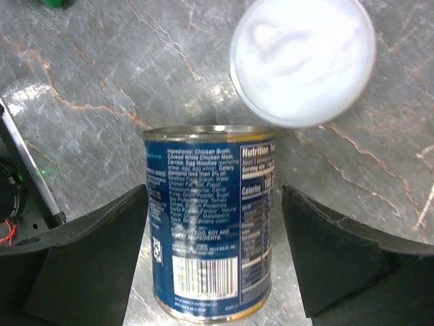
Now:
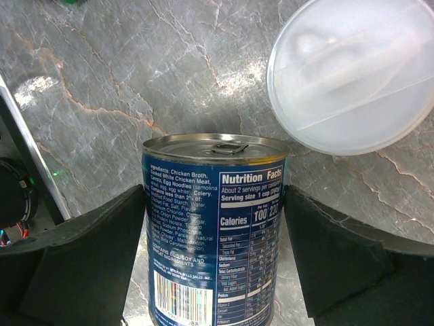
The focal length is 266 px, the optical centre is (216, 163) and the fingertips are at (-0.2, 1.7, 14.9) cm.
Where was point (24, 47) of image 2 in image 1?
[12, 50]
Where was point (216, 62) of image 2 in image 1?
[192, 58]
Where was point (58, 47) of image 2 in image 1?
[45, 49]
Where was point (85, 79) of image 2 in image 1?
[71, 77]
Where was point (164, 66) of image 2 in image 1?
[144, 63]
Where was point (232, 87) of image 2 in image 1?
[207, 80]
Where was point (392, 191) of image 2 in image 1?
[353, 169]
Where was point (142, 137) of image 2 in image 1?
[126, 130]
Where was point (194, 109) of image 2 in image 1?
[174, 102]
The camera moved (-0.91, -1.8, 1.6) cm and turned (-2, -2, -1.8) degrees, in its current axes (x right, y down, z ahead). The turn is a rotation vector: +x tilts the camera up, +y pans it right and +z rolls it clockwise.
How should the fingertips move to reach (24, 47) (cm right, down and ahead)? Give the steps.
Match in image 1: (12, 50)
Lens distortion: too large to triangulate
Depth ≈ 23.0 cm
Right of the camera ≈ -16.9 cm
Down from the camera ≈ -10.2 cm
Offset = (right, down, depth) − fingertips = (-16.9, -10.2, 23.0) − (-0.2, 1.7, 14.9) = (-16.7, -11.9, 8.1) cm
If I closed now, would that point be between the fingertips? no
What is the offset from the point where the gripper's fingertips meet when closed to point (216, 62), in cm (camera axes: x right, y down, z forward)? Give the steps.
Match in image 1: (192, 58)
Lens distortion: small
Corrected for the turn = (192, 58) rotated by (2, 2, 1.8) degrees = (205, 47)
Shift in y = 47 − 62 = -15 px
Pixels from centre = 47 − 163 = -116 px
Depth = (focal length × move down − pixels from centre × move ahead) / shift = (266 × (-1.8) − (-116) × 1.6) / (-15) = (-478.8 − (-185.6)) / (-15) = -293.2 / (-15) = 19.5 cm
Right of the camera = (x − centre x) × depth / focal length = (216 − 216) × 19.5 / 266 = 0.0 cm
Down from the camera = (y − centre y) × depth / focal length = (62 − 163) × 19.5 / 266 = -7.4 cm
Offset = (right, down, depth) − fingertips = (0.0, -7.4, 19.5) − (-0.2, 1.7, 14.9) = (0.2, -9.1, 4.6) cm
If I closed now, would that point be between the fingertips? no
